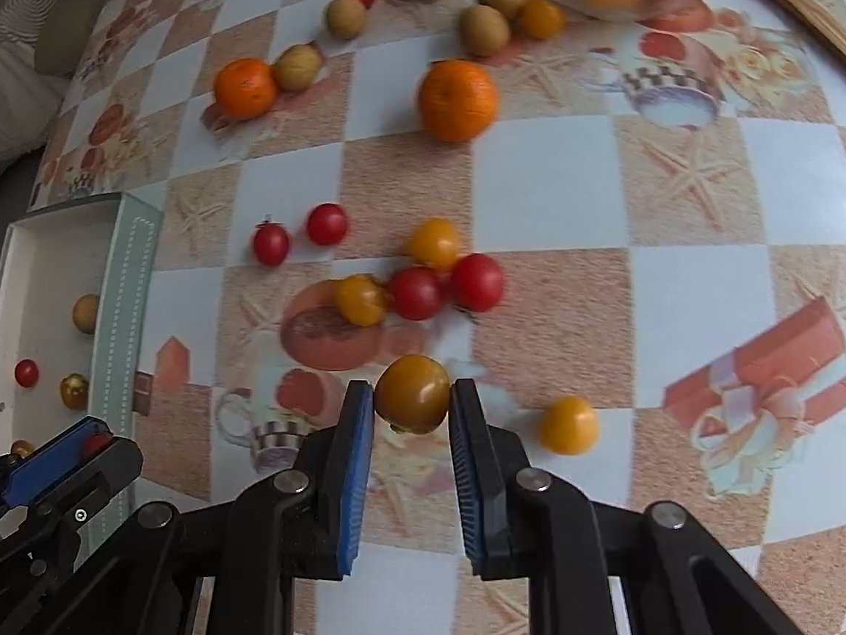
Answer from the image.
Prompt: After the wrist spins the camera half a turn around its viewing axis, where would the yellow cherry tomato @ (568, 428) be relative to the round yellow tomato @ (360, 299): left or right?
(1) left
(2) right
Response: (1)

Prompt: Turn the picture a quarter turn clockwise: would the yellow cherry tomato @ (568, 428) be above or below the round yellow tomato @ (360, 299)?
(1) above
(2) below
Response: (2)

